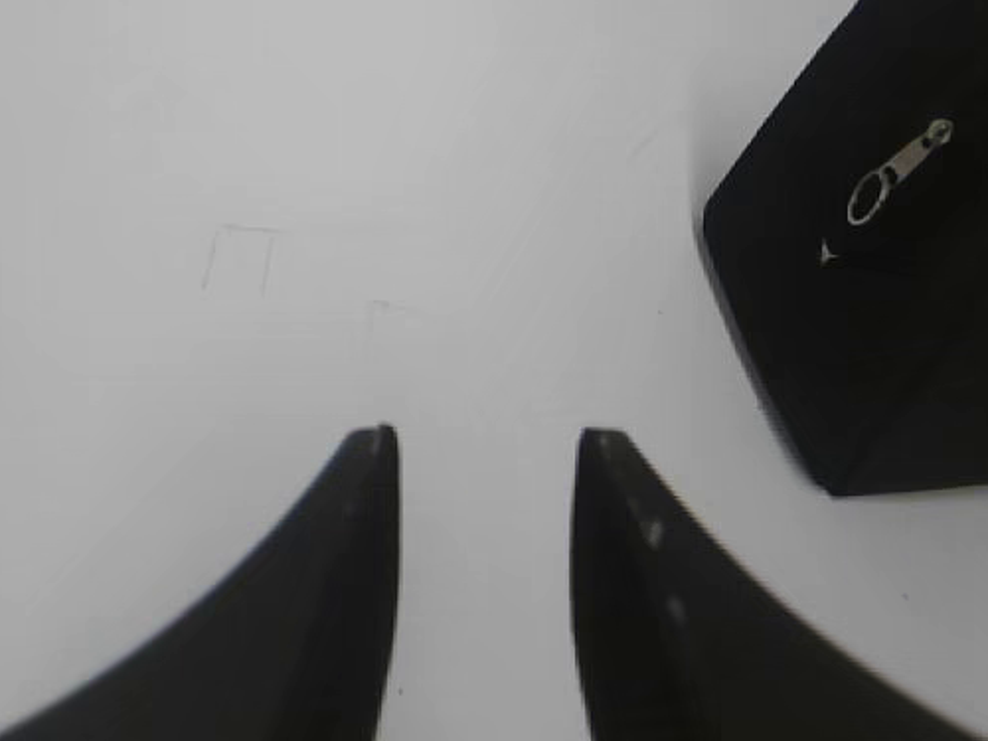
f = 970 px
Moving straight along its axis, the tool tip reaches the level of the bag seen at (900, 228) after 9.3 inches.
To line up with the bag seen at (900, 228), the gripper must shift right.
